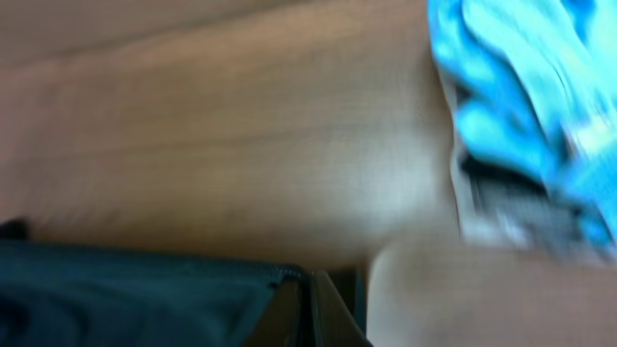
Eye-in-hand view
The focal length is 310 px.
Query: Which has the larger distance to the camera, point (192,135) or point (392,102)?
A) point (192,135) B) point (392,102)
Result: A) point (192,135)
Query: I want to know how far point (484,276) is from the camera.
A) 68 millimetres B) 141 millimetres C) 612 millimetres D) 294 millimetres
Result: D) 294 millimetres
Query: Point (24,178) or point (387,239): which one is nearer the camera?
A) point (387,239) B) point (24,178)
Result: A) point (387,239)
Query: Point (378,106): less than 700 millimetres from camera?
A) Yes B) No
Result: A) Yes
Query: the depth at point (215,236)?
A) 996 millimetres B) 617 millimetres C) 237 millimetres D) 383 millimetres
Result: D) 383 millimetres
